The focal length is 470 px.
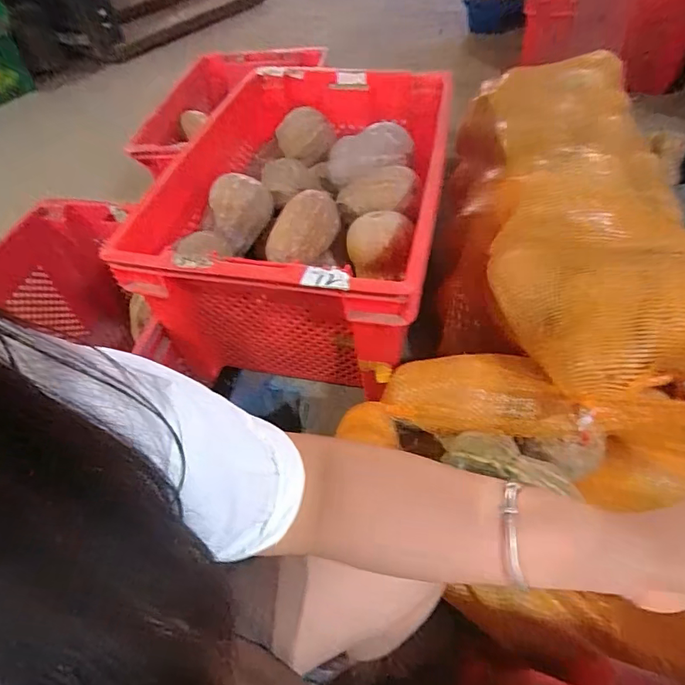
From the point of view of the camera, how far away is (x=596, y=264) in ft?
2.103

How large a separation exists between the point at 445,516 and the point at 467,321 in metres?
0.511

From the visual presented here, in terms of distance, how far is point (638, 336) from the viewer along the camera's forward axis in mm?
574

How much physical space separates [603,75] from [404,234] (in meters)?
0.795

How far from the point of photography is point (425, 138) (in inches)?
41.74

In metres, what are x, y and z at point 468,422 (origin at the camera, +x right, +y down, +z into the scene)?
(0.161, 0.102, 0.601)

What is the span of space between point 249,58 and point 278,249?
3.838ft

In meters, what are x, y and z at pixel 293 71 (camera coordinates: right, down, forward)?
(-0.105, -0.580, 1.006)

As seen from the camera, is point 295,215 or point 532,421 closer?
point 532,421

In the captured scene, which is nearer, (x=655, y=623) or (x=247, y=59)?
(x=655, y=623)

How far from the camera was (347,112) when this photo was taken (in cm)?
105.2

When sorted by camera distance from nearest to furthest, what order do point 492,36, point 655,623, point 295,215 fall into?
point 655,623
point 295,215
point 492,36

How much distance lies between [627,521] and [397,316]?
1.168 feet

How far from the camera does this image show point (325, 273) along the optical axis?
0.574m

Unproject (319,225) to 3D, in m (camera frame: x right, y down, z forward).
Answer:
(-0.036, -0.185, 0.745)

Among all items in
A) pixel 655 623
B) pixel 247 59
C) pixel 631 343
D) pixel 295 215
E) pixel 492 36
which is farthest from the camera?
pixel 492 36

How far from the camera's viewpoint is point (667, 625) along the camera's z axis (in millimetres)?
497

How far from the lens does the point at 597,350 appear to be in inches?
23.02

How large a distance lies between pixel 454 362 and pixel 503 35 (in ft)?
7.423

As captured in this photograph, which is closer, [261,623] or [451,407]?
[261,623]

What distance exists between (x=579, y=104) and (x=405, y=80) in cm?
34.8

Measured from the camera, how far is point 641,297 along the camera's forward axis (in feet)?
1.926

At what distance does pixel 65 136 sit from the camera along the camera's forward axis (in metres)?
1.220
